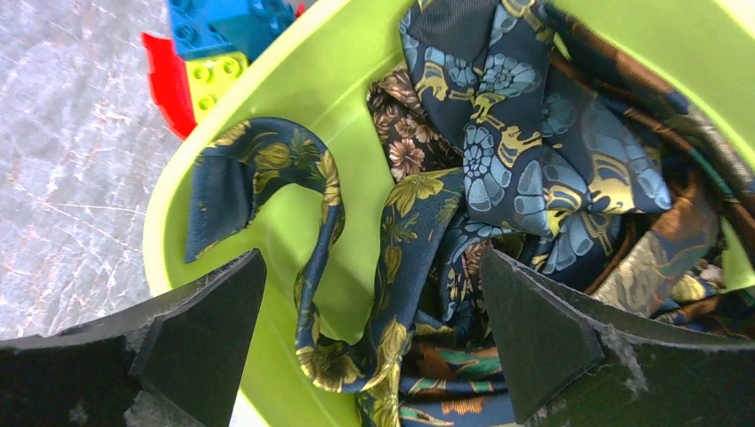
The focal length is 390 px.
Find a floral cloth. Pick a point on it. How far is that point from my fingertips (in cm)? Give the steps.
Where the fingertips would meet: pixel (371, 258), depth ~ 15.0 cm
Floral cloth: pixel (562, 165), depth ~ 17.4 cm
Ahead = object depth - fingertip depth = 17.4 - 15.0 = 2.4 cm
Right of the fingertips ~ 8.6 cm
Down from the fingertips ~ -3.9 cm
Straight-line distance = sqrt(ahead**2 + right**2 + down**2) = sqrt(2.4**2 + 8.6**2 + (-3.9)**2) = 9.7 cm
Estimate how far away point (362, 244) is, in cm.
24.2
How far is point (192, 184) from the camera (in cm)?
16.6
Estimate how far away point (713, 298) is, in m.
0.227
